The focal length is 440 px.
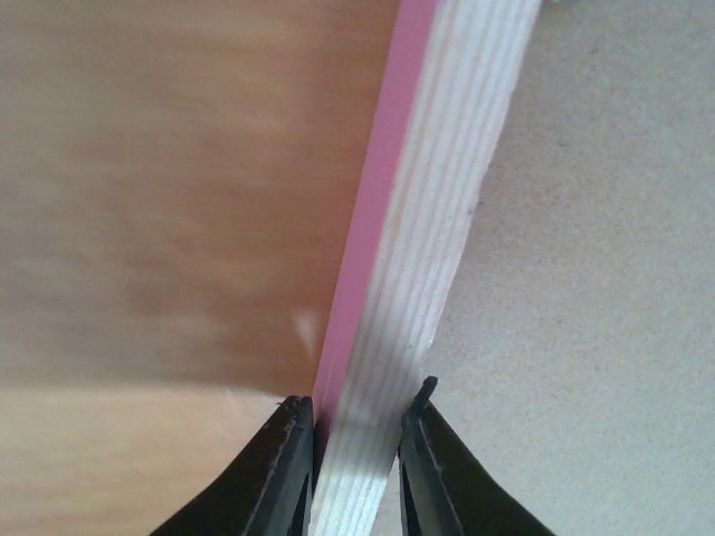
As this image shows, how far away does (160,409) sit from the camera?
0.325 feet

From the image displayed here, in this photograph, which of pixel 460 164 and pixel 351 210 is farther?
pixel 351 210

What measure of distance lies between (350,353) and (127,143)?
5.4 cm

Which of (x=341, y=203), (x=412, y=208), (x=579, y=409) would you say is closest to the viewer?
(x=412, y=208)

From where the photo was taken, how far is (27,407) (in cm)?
9.2

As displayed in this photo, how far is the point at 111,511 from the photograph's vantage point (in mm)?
108

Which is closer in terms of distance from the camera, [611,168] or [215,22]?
[215,22]

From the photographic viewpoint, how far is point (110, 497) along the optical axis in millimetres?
106

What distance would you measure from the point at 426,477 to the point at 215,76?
0.242ft

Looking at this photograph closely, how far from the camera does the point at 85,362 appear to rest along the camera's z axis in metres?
0.091

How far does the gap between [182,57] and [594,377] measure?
0.413 ft

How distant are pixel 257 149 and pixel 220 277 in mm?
27

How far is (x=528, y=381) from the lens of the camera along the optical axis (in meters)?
0.116

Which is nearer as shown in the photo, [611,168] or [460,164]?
[460,164]

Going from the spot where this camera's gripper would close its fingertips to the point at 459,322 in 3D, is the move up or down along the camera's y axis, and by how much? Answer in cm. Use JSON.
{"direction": "up", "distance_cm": 2.0}

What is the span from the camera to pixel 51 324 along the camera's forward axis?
8.6 cm

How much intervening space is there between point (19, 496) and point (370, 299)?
0.098m

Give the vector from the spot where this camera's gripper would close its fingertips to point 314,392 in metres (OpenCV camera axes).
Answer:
(-0.010, -0.004, 0.007)

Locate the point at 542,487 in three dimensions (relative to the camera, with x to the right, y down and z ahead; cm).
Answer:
(5.9, 6.9, 13.5)

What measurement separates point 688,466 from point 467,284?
11.4 cm

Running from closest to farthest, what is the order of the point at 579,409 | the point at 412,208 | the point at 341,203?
the point at 412,208, the point at 341,203, the point at 579,409

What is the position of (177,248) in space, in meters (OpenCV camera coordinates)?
(-0.035, -0.003, 0.085)

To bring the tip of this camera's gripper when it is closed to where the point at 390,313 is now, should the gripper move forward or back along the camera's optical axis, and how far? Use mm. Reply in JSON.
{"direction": "back", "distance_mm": 20}

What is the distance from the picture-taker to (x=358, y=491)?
0.293 ft

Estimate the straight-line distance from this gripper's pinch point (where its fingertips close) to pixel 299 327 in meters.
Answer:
0.024

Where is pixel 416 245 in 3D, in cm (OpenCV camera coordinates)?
(1.0, -0.3, 7.1)

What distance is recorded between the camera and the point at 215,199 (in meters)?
0.083
